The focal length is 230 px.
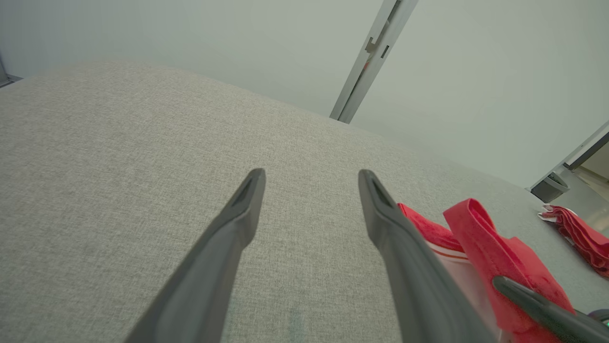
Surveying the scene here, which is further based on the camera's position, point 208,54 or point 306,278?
point 208,54

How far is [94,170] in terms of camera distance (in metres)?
0.189

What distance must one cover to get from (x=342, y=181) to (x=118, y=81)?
326 mm

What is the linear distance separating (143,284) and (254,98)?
0.318 meters

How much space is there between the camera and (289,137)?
0.325 meters

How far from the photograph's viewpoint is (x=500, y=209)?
1.315ft

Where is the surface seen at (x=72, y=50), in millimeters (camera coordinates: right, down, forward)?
(-635, -310, 590)

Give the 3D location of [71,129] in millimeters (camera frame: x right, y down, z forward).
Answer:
(-226, -33, 212)

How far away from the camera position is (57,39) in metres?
0.571

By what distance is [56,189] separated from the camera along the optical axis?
0.545ft

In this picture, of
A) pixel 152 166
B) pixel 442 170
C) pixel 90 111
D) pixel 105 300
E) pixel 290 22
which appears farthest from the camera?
pixel 290 22

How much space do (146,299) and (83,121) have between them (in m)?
0.198

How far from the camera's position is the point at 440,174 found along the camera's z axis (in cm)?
41.6

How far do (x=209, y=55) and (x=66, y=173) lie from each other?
54.7cm

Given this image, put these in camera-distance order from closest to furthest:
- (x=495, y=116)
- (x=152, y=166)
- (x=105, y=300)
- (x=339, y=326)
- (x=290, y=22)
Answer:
(x=105, y=300), (x=339, y=326), (x=152, y=166), (x=290, y=22), (x=495, y=116)

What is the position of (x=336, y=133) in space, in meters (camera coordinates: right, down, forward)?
(0.053, -0.052, 0.395)

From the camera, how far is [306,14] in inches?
22.82

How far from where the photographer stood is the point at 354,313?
18.1cm

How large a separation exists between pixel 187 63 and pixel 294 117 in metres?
0.444

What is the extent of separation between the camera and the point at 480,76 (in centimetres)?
70.3

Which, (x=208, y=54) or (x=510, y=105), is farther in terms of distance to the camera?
(x=510, y=105)

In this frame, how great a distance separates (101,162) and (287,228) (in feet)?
0.572

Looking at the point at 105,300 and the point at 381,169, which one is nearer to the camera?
the point at 105,300
